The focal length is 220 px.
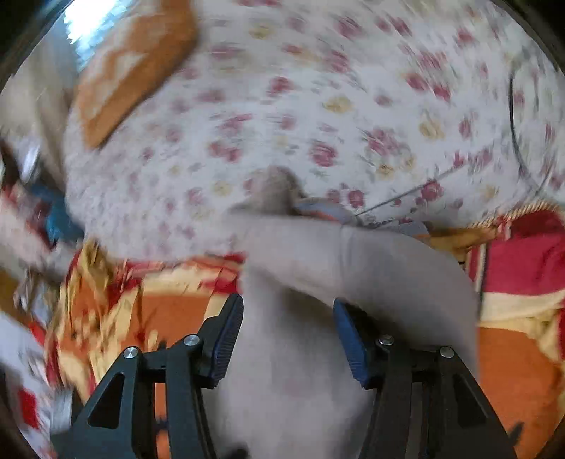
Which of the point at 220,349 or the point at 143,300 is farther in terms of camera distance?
the point at 143,300

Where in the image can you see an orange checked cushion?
[130, 70]

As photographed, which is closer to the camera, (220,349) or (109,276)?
(220,349)

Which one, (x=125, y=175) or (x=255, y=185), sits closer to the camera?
(x=255, y=185)

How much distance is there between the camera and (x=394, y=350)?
0.07 m

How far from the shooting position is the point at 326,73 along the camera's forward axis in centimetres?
18.5

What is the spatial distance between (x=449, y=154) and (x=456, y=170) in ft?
0.06

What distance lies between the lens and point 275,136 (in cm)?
22.4

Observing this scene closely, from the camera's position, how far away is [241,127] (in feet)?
0.78

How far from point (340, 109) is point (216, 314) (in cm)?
29.8

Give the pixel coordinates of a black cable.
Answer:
(511,106)

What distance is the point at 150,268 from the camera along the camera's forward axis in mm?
439

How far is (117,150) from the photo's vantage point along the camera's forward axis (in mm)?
310

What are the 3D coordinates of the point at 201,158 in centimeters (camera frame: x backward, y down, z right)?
(-26.8, -11.6, -11.8)

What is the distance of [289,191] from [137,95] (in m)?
0.30

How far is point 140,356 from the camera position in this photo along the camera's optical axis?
6.1 cm

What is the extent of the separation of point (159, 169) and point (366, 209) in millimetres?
322

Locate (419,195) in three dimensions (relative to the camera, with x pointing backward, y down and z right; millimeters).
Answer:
(-194, -49, 140)

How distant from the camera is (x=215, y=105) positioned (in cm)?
24.0
